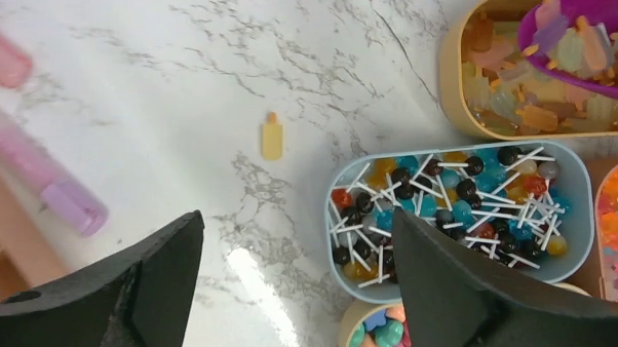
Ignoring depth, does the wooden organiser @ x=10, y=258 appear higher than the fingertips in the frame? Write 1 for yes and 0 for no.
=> 0
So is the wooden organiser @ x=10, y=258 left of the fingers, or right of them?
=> left
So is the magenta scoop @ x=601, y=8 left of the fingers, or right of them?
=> right
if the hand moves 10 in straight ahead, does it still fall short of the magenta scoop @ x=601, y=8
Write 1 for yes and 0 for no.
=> 0
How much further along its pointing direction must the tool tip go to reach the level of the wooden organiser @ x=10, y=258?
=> roughly 41 mm
